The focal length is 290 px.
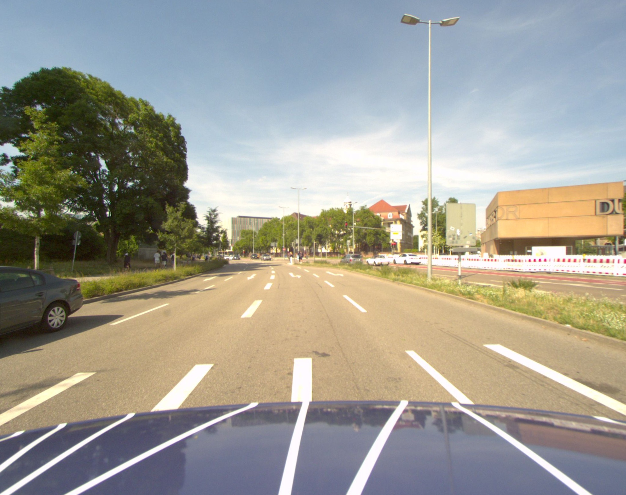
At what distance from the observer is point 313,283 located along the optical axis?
52.4 ft

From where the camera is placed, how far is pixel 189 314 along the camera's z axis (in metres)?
8.48

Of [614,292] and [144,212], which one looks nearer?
[614,292]

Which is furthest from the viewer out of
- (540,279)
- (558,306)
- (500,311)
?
(540,279)

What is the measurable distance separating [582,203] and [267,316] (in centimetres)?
3286

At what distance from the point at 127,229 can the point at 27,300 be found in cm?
2490

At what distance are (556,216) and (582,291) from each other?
2067 centimetres

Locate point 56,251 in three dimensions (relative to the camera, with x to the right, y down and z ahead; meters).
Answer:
(-29.93, 0.54, 33.14)

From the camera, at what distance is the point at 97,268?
23861 mm

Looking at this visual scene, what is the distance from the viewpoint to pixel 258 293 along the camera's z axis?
1257cm

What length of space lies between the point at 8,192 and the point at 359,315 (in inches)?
424

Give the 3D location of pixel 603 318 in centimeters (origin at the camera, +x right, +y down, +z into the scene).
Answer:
(621, 154, 637)

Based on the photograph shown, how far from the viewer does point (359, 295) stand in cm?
1126

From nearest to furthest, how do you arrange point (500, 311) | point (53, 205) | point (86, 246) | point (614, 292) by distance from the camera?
point (500, 311) → point (53, 205) → point (614, 292) → point (86, 246)

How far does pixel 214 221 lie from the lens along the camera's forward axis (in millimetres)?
32335

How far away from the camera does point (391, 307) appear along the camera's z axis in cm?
869

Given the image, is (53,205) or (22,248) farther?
(22,248)

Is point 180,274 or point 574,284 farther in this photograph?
point 180,274

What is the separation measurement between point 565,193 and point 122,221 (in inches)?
1629

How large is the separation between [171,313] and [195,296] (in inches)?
142

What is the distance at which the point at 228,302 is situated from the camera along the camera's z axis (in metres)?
10.2

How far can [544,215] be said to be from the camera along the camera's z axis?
2854 cm

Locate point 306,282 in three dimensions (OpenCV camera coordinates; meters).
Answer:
(-0.41, 2.02, 16.49)
